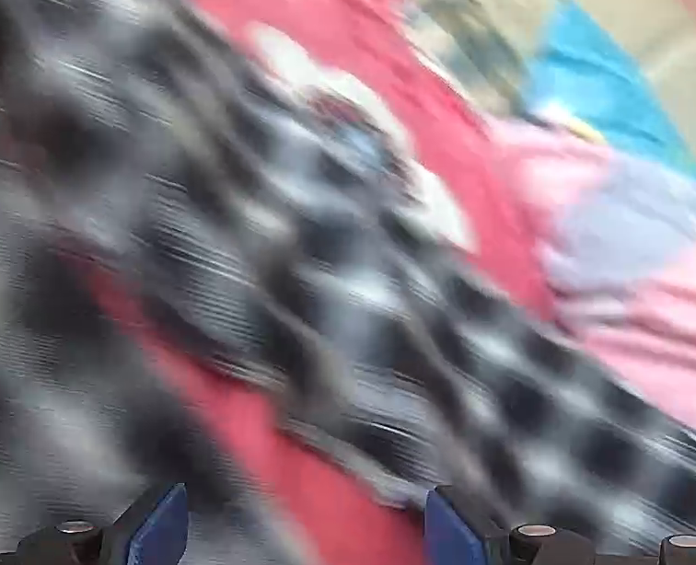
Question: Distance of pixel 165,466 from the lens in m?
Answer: ~0.180 m

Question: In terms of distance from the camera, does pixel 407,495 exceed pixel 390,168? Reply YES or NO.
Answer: NO

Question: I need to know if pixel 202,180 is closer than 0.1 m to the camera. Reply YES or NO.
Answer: NO

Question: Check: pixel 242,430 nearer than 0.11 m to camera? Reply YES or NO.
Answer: NO

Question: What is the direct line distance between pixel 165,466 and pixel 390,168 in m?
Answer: ~0.377 m

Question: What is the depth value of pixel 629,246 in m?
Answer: ~0.553 m

